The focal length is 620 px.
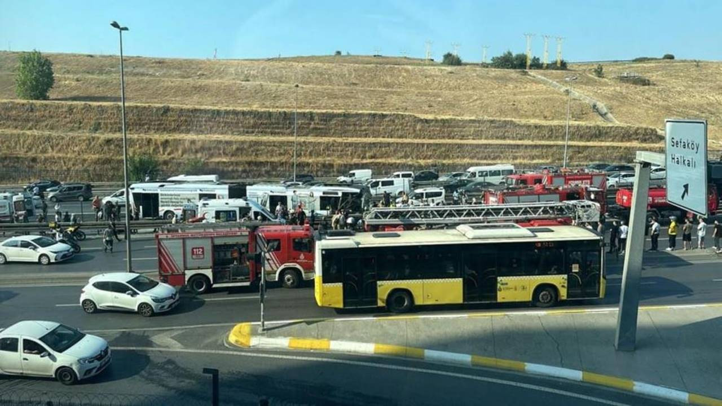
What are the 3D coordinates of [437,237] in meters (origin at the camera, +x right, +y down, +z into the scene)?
(2.04, 0.92, 16.48)

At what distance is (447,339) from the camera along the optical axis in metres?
13.2

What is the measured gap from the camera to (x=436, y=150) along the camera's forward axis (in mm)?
60625

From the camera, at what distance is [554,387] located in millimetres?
11242

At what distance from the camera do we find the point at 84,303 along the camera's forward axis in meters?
16.9

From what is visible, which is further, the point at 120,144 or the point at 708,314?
the point at 120,144

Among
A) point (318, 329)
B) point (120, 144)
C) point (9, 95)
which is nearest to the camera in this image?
point (318, 329)

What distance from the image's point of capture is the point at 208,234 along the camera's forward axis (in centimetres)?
1859

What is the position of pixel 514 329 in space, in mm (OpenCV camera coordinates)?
(3339, 2749, 13547)

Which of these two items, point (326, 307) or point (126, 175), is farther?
point (126, 175)

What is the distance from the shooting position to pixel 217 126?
63.4 metres

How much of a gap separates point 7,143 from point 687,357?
5936 centimetres

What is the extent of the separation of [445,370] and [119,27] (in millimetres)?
15184

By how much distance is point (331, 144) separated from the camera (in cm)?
6012

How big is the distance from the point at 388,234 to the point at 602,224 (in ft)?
37.3

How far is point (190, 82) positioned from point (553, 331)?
72092mm

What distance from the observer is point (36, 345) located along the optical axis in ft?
38.2

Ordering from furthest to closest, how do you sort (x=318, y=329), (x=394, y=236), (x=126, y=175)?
(x=126, y=175) → (x=394, y=236) → (x=318, y=329)

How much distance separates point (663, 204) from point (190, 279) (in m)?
22.6

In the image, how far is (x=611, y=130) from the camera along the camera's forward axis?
213 ft

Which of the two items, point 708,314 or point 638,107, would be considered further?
point 638,107

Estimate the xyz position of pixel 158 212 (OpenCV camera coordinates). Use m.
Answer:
(-11.36, 0.55, 34.91)

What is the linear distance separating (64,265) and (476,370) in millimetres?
18436
